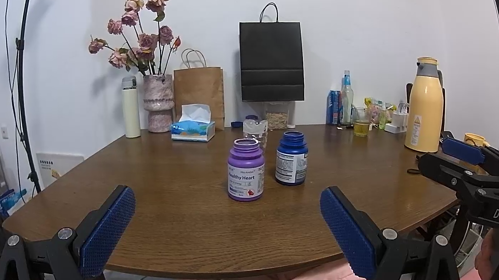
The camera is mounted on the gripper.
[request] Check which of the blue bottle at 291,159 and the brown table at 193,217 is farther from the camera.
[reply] The blue bottle.
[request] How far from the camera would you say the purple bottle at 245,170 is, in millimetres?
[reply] 346 mm.
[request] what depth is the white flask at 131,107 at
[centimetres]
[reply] 77.9 cm.
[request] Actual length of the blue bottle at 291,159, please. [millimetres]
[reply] 107 mm.
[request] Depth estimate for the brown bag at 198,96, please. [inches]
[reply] 35.5 in.
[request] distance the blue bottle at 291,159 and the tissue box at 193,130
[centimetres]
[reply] 40.9 cm.
